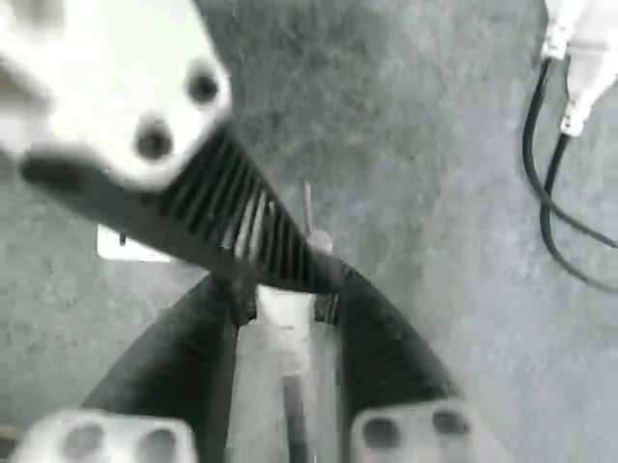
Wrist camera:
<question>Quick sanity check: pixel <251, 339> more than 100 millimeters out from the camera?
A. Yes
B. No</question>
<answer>A.</answer>
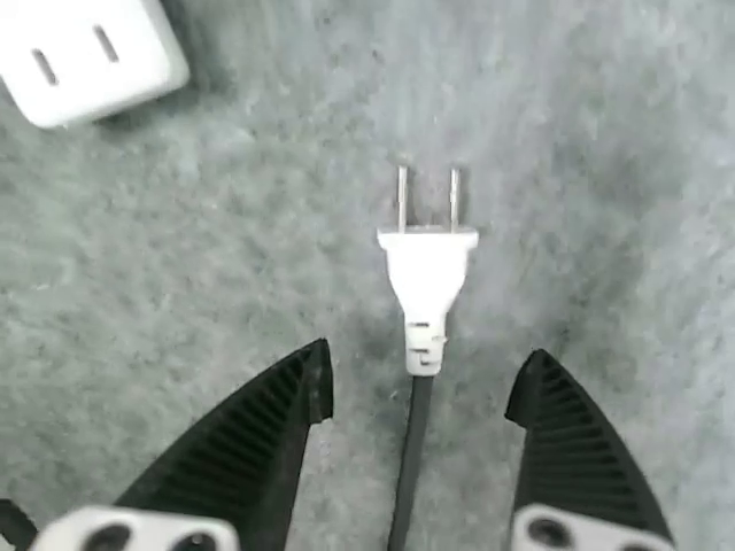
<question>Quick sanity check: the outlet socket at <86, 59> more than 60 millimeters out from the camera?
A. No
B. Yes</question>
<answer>B.</answer>
